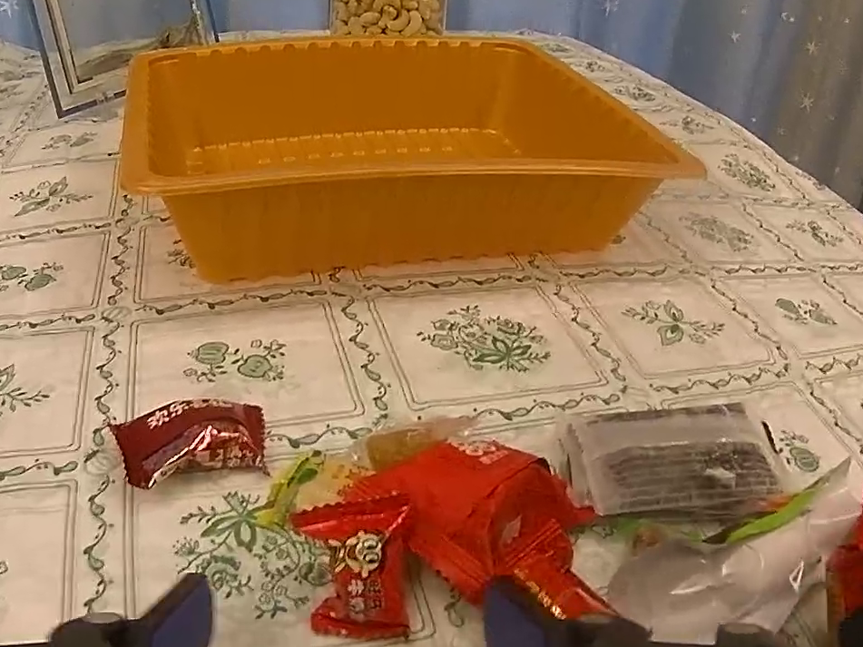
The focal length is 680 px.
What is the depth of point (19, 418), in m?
0.23
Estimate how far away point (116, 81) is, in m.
0.46
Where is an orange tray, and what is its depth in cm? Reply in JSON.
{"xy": [396, 170], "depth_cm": 25.3}
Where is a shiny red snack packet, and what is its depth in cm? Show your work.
Pixel: (199, 432)
Opposite edges: (120, 449), (264, 431)
Size in the image = √((264 − 120)² + (449 − 431)²) = 145 px
Physical size ≈ 4.8 cm
Depth = focal length × physical size / size in the image = 680 × 4.8 / 145 = 22.5 cm
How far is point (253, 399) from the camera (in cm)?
24.6
